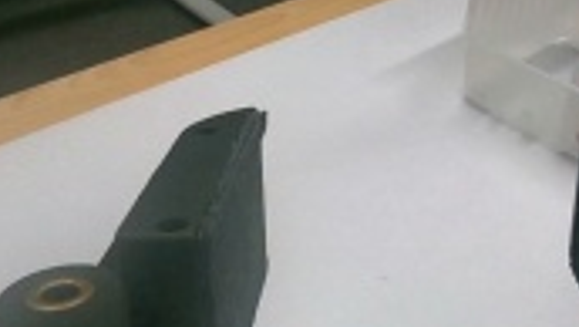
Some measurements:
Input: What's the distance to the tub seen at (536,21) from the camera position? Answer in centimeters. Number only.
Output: 51.1
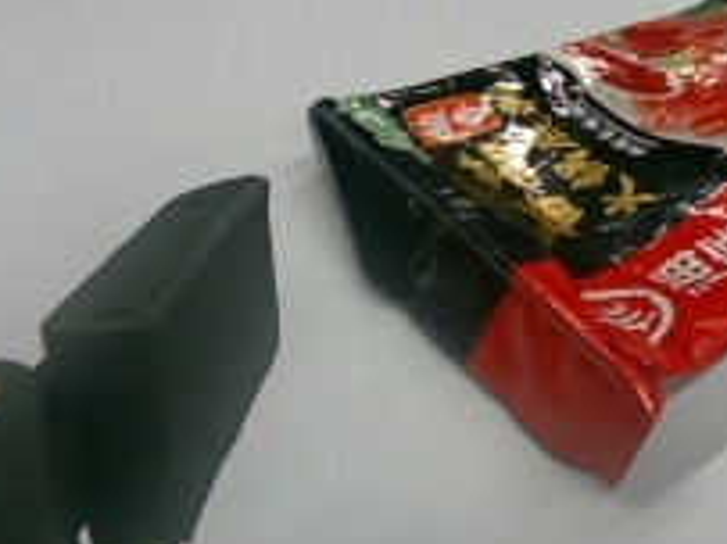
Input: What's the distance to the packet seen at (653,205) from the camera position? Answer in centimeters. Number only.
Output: 23.2
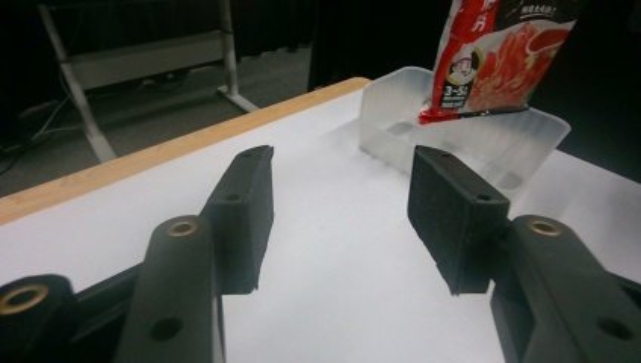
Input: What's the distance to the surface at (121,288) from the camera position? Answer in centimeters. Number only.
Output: 6.6
